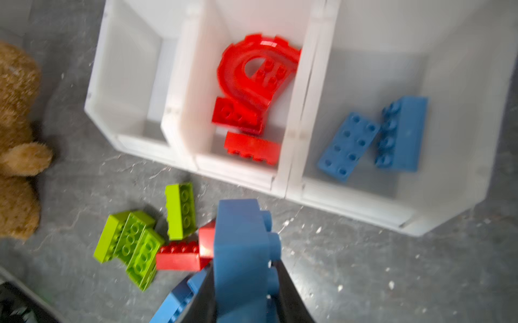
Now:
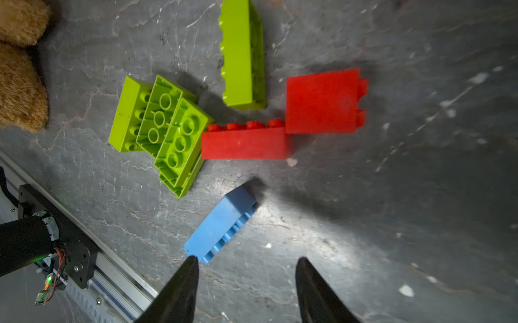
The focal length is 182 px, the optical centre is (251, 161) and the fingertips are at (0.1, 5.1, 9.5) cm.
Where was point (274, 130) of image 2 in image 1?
[194, 255]
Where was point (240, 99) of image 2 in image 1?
[176, 238]
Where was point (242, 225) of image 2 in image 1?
[181, 310]
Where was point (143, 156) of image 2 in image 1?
[118, 258]
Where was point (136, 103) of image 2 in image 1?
[115, 231]
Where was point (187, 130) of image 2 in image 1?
[148, 248]
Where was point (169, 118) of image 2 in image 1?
[137, 239]
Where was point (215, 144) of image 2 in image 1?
[164, 261]
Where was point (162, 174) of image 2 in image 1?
[132, 277]
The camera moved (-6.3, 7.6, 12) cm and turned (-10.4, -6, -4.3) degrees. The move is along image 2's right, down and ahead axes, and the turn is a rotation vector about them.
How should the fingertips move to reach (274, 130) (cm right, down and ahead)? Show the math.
In image 1: (194, 255)
Lens distortion: small, but non-square pixels can throw off triangulation
Depth ≈ 11.4 cm
Right of the camera = (x − centre x) × depth / focal length = (274 − 251) × 11.4 / 182 = 1.4 cm
Down from the camera = (y − centre y) × depth / focal length = (130 − 161) × 11.4 / 182 = -1.9 cm
From the fingertips = (right, down, depth) − fingertips = (1.4, -1.9, 11.4) − (0.1, 5.1, 9.5) = (1.3, -7.0, 1.9) cm
Between the fingers? no
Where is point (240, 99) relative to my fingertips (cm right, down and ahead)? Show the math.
In image 1: (176, 238)
Lens distortion: small, but non-square pixels can throw off triangulation
Depth ≈ 12.0 cm
Right of the camera ≈ -0.7 cm
Down from the camera ≈ -3.8 cm
From the fingertips = (right, down, depth) − fingertips = (-0.7, -3.8, 12.0) − (0.1, 5.1, 9.5) = (-0.8, -8.9, 2.5) cm
Between the fingers? no
